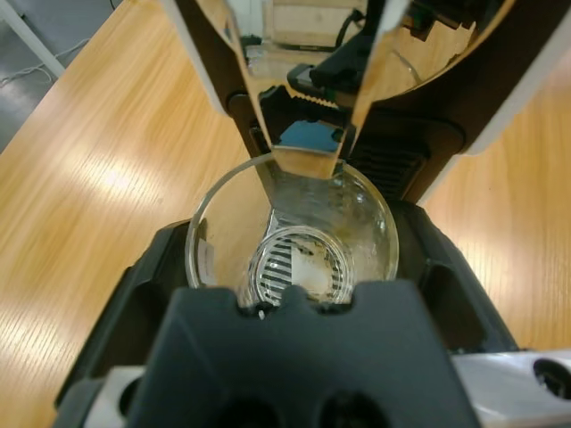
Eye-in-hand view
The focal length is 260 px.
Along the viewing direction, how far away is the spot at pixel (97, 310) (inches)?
About 8.0 inches

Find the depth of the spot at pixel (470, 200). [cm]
About 20.3 centimeters

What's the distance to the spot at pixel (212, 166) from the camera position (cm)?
About 24.0 centimeters

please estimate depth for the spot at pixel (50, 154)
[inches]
About 10.5 inches

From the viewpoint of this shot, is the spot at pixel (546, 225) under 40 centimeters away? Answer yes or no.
Yes

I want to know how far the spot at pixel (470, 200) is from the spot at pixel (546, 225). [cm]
About 5.4 centimeters

